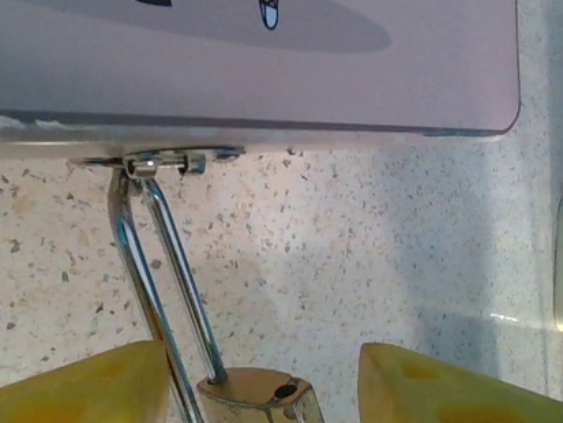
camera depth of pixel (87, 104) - 6.4cm
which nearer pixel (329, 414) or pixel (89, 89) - pixel (89, 89)
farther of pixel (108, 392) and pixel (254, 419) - pixel (254, 419)
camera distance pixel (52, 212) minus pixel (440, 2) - 2.1cm
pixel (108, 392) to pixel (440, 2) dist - 11.1cm
